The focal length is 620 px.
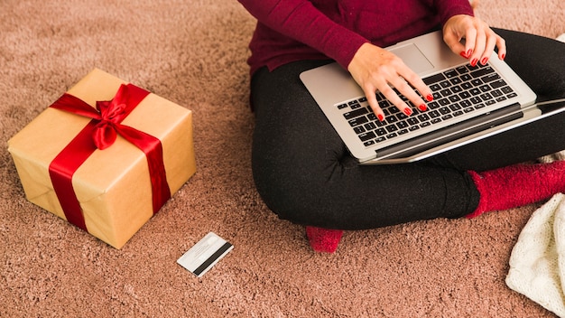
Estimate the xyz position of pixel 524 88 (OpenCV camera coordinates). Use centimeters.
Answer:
(46, -13, 118)

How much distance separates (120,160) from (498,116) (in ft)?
2.31

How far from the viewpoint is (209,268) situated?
1.23 meters

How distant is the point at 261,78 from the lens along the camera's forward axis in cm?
130

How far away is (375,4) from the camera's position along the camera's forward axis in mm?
1221

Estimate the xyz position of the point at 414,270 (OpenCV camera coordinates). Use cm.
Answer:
(26, 22, 124)

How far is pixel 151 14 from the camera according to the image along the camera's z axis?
1.76 m

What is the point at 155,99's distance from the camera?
4.17 feet

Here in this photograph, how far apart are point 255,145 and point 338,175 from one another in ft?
0.59

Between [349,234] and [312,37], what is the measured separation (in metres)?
0.42

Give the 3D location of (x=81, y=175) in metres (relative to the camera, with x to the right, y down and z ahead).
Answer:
(-0.37, 0.03, 1.14)

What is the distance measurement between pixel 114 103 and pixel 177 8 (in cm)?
65

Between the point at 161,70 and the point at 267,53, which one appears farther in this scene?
the point at 161,70

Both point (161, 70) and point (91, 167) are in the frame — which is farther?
point (161, 70)

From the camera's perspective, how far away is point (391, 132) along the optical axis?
3.66ft

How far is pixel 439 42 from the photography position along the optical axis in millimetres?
1256

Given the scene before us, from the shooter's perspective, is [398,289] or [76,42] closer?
[398,289]

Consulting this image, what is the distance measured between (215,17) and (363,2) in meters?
0.66

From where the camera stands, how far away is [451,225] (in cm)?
132

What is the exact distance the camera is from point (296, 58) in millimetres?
1261

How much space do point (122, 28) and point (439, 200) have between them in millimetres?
1001
